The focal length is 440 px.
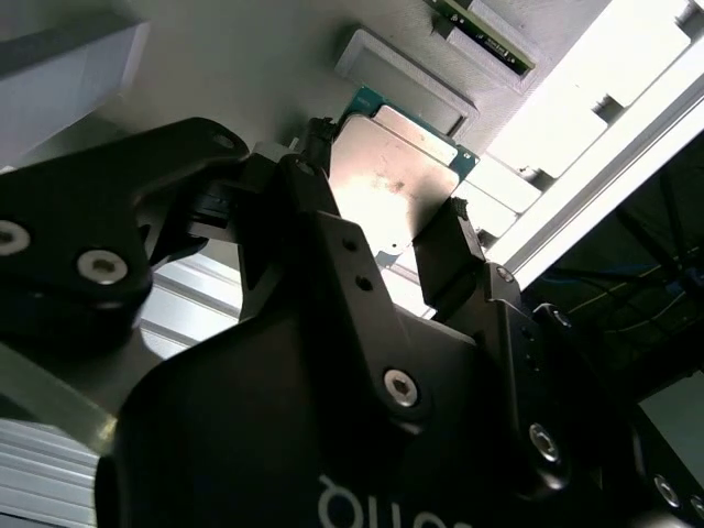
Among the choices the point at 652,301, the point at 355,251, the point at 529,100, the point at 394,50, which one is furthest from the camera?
the point at 652,301

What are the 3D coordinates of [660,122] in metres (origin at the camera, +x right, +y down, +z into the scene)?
(0.137, -0.062, 0.190)

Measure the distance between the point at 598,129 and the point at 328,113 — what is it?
0.396 ft

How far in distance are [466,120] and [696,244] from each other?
4.583 feet

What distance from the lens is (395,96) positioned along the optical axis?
0.167m

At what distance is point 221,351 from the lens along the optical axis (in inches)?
2.67

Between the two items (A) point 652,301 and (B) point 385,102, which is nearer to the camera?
(B) point 385,102

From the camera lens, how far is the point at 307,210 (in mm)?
97

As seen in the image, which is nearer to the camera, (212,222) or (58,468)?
(212,222)

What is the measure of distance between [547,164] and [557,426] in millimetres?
156

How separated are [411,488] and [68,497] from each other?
489 mm

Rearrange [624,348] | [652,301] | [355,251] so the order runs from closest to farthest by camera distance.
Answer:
[355,251] → [652,301] → [624,348]

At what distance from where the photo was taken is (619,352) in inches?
57.75

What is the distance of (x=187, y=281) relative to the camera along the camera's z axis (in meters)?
0.248

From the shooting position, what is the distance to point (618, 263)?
3.974 feet

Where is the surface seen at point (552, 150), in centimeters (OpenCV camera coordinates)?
(9.3, -5.2, 20.0)

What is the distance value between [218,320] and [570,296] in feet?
4.187

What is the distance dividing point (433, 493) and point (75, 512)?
0.513 meters

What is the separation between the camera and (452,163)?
5.69 inches

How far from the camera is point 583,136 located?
195 mm

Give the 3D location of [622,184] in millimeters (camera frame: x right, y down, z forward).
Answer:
(130, -37, 207)

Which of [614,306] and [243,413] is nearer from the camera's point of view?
[243,413]

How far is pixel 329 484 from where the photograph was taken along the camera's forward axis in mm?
59
